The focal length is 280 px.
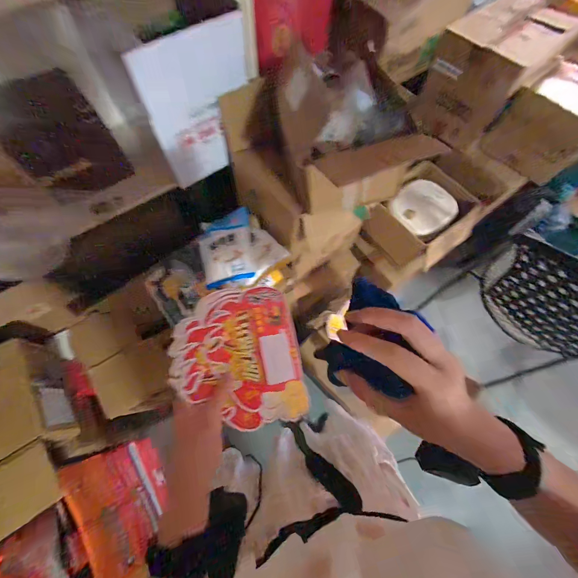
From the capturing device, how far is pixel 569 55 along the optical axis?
0.900m

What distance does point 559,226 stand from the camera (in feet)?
3.946

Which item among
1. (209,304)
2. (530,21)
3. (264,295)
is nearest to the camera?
(209,304)

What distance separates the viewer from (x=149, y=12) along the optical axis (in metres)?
0.527

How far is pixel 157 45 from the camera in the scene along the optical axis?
56.4 centimetres

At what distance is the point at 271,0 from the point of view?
0.808 metres

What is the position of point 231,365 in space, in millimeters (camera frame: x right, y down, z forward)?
(-77, 103, 382)

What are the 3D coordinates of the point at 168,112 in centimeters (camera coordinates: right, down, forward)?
(-28.9, -42.3, 66.3)

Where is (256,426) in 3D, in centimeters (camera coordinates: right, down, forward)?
(-4.1, 17.5, 36.5)

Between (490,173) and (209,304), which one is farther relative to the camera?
(490,173)

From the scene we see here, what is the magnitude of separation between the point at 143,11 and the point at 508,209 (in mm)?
1316

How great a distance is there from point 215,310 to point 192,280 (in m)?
0.450

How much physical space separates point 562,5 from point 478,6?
0.873 feet

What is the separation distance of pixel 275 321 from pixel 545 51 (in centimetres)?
136.1

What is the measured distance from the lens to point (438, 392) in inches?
8.02

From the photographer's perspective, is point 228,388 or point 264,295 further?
point 264,295

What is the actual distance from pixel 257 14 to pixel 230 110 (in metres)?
0.431

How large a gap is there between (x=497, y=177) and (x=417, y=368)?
1.247 m

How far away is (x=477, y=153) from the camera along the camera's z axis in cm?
105.7

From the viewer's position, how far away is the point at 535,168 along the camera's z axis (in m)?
1.014

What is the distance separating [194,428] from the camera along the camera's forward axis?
33.3cm

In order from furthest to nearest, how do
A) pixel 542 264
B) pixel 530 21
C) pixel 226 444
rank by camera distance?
pixel 530 21, pixel 542 264, pixel 226 444

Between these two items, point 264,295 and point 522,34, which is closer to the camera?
point 264,295
